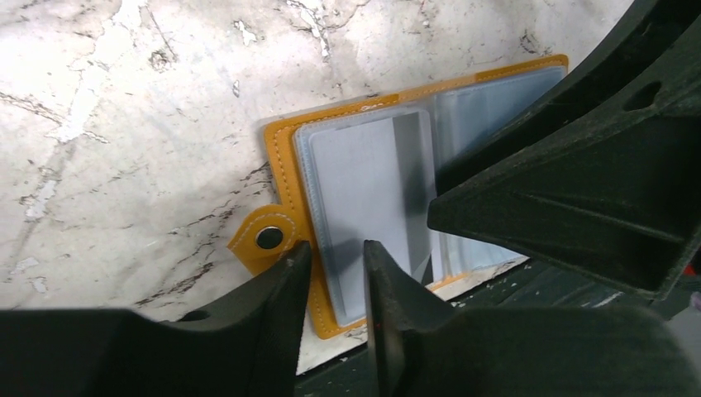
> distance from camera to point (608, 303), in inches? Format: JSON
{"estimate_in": 10.4}
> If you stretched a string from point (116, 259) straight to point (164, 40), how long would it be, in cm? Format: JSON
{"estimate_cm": 7.8}
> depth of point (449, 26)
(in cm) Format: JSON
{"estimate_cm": 15.7}
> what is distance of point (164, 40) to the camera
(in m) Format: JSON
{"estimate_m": 0.116}
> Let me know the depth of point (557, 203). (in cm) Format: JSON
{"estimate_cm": 12.1}
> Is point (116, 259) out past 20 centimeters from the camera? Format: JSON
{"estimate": false}
